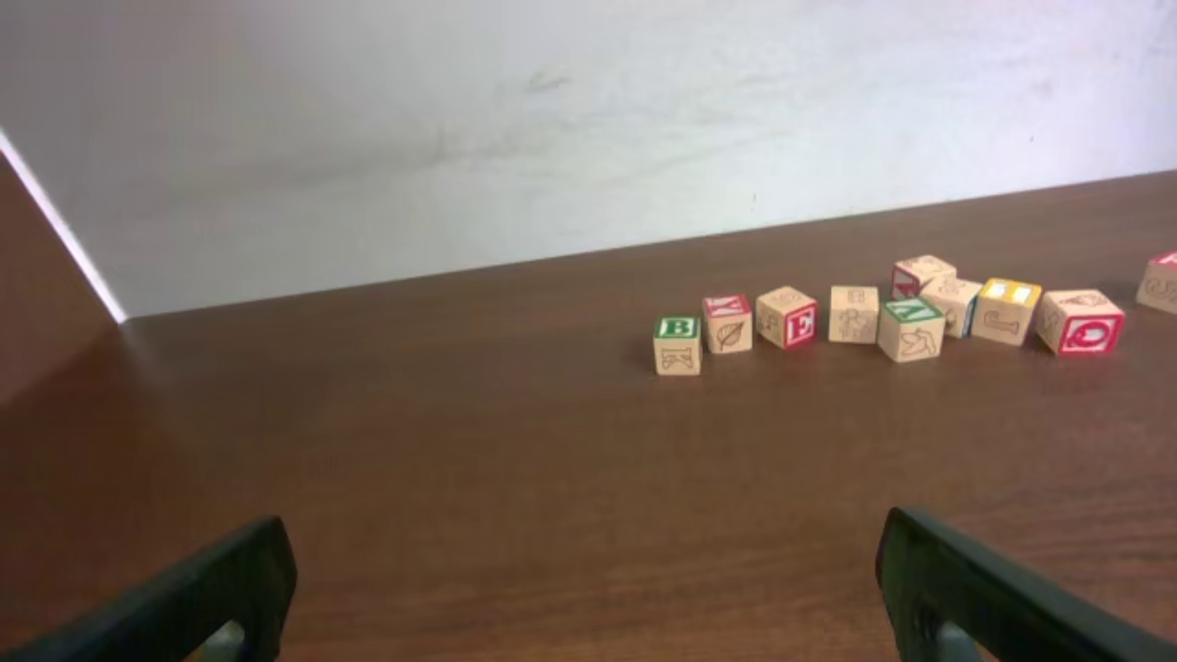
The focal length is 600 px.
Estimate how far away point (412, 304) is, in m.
0.58
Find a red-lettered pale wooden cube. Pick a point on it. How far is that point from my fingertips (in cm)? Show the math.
Where the fingertips would meet: at (584, 543), depth ≈ 9.5 cm
Red-lettered pale wooden cube: at (1080, 319), depth ≈ 35.8 cm
Forward = object depth − fingertip depth = 35.8 − 9.5 = 26.3 cm
Right of the fingertips ≈ 29.7 cm
Down from the fingertips ≈ -4.2 cm
Straight-line distance = √(forward² + right² + down²) = √(26.3² + 29.7² + (-4.2)²) = 39.9 cm
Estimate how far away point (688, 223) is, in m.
0.61
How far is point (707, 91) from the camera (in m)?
0.54
